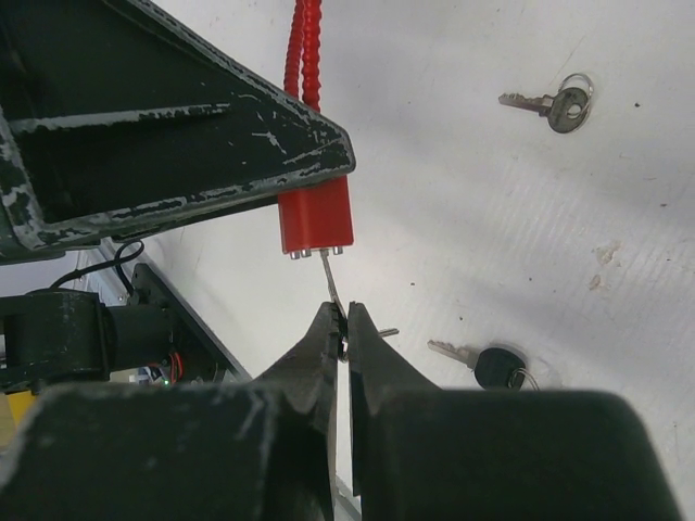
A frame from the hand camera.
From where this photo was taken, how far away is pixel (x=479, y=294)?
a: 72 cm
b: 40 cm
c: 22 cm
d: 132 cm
c
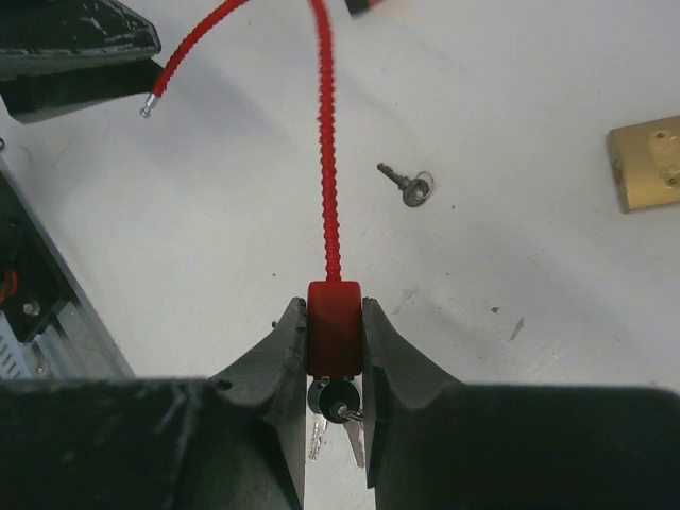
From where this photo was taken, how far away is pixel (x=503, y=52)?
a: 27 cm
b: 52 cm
a
